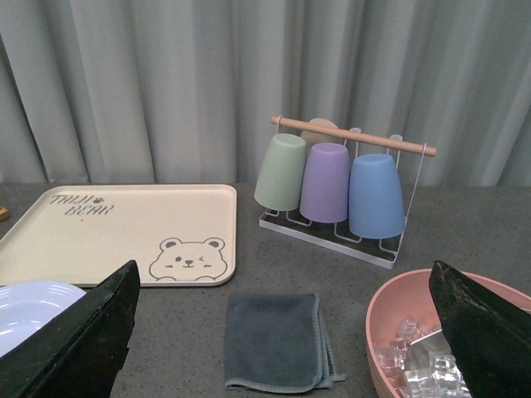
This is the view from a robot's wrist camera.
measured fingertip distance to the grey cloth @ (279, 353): 343 millimetres
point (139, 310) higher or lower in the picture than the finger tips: lower
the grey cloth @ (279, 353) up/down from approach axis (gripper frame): down: 292 millimetres
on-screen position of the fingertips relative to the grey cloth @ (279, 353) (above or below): above
